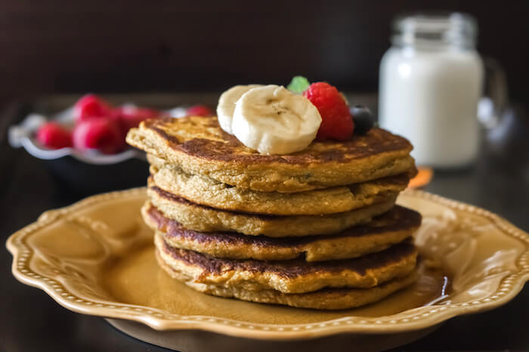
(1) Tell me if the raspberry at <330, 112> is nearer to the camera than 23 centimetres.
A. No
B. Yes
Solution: A
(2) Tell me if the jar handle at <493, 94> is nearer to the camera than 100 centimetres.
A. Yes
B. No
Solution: A
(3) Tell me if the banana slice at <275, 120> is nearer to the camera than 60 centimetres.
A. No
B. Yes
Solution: B
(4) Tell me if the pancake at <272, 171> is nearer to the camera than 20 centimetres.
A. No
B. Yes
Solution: A
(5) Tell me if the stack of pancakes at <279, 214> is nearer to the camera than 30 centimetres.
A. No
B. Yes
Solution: A
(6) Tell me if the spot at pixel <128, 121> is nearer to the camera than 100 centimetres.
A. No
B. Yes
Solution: B
